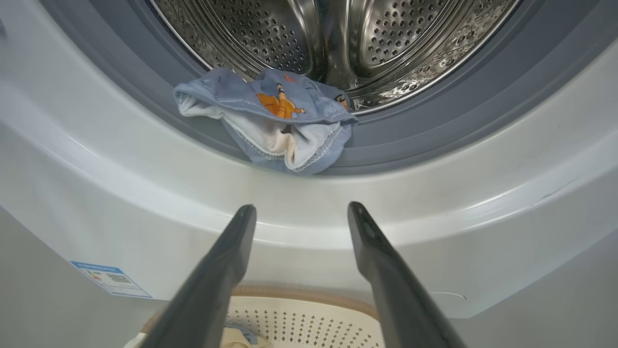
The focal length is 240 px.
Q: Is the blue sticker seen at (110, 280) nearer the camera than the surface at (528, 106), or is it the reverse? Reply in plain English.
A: Going with the surface at (528, 106).
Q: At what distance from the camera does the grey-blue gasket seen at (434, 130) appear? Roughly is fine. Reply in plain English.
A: Depth: 0.17 meters.
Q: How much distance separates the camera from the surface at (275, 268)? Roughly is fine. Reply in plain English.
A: 0.27 meters or so.
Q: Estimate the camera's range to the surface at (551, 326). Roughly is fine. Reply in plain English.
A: Its depth is about 0.40 meters.
